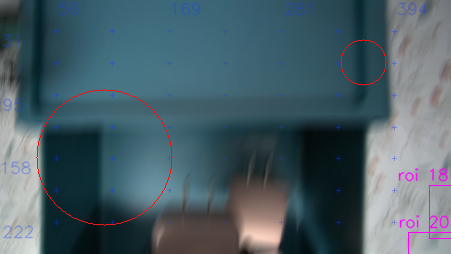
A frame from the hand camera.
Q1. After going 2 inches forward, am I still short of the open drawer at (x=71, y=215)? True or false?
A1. false

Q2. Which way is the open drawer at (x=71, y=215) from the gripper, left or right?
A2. left

